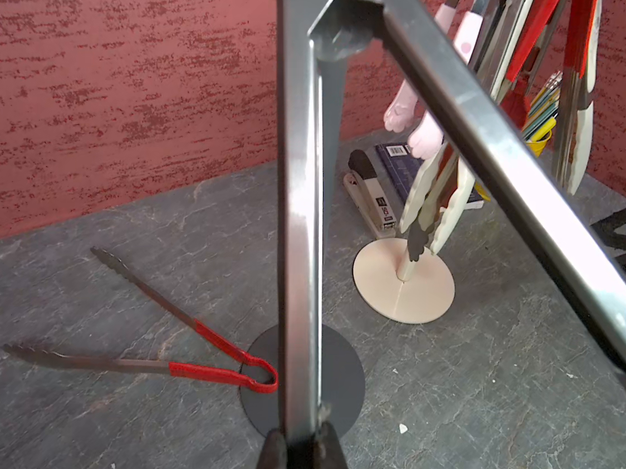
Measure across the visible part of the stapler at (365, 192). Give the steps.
Actual size ≈ 14.0 cm
Edge pixels: (349, 158), (386, 237)
Apparent size = √((386 − 349)² + (237 − 158)²) = 87 px
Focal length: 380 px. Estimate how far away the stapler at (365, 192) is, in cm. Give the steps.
Depth = focal length × actual size / apparent size = 380 × 14.0 / 87 = 61.1 cm
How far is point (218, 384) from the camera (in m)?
0.418
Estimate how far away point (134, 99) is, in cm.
53.7
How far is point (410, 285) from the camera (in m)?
0.517
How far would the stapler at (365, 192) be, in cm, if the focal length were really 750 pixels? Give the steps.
Depth = focal length × actual size / apparent size = 750 × 14.0 / 87 = 120.7 cm
